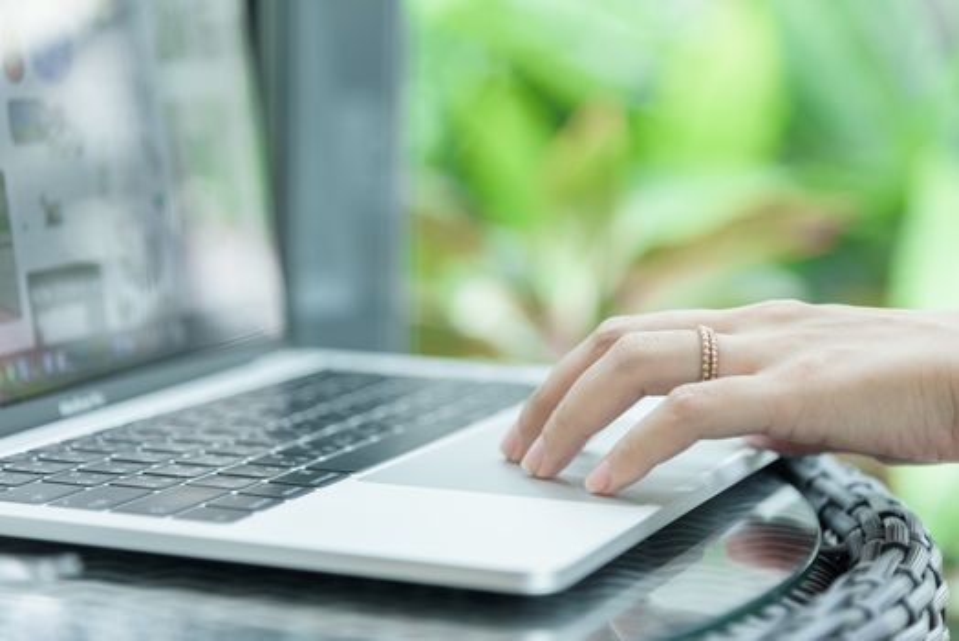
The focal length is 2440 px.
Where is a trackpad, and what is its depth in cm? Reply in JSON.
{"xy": [504, 477], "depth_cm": 73.1}
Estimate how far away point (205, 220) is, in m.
0.951
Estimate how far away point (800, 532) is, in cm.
70.8
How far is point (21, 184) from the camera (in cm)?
83.3
